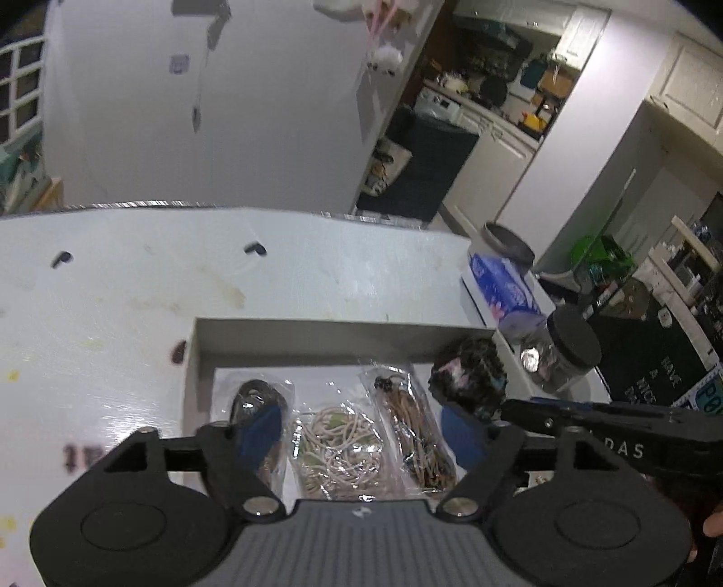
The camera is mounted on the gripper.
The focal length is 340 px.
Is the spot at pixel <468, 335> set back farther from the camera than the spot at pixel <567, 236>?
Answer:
no
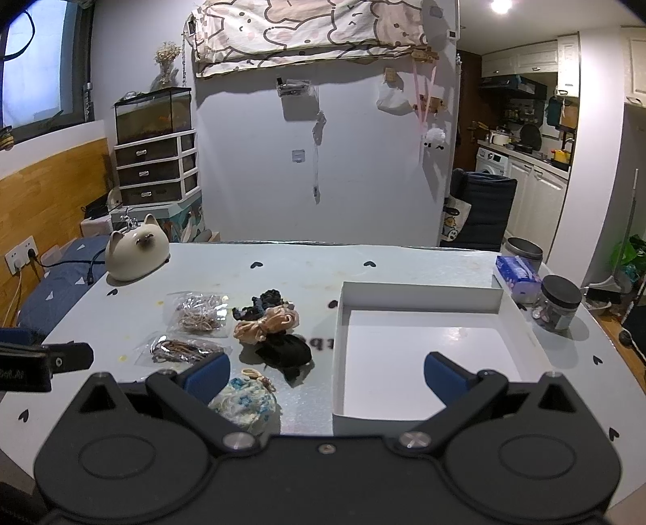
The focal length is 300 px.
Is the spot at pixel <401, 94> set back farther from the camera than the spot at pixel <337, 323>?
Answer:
yes
